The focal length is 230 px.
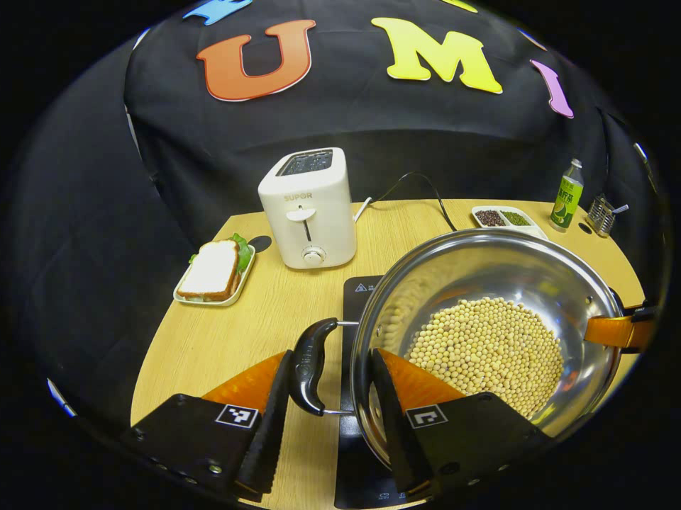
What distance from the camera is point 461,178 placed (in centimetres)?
53.9

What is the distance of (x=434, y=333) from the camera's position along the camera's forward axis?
0.656ft

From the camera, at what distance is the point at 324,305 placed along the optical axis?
12.11 inches

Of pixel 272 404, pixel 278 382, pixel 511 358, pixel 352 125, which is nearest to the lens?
pixel 272 404

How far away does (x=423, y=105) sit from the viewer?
16.08 inches

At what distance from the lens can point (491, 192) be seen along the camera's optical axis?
0.56 meters

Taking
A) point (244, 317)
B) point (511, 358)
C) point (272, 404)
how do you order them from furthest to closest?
point (244, 317) → point (511, 358) → point (272, 404)

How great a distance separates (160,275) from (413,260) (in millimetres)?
681

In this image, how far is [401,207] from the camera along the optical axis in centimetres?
49.9

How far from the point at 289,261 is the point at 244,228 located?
23.5 cm

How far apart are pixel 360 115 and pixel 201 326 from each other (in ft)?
1.90

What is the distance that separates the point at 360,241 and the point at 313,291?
14.9cm

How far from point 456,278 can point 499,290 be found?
0.07 m

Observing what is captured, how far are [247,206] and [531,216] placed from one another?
30.14 inches

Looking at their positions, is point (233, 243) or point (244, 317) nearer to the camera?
point (244, 317)

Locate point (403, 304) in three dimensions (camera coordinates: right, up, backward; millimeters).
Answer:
(57, -50, -192)

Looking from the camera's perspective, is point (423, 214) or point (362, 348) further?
point (423, 214)

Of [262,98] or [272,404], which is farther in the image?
[262,98]

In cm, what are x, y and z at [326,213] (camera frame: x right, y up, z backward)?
(-1.8, 6.2, -29.1)

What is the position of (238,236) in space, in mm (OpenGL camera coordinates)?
(-196, 40, -406)

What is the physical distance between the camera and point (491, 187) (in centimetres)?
55.0

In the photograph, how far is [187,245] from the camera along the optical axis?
24.15 inches

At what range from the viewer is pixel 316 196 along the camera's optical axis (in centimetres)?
27.2
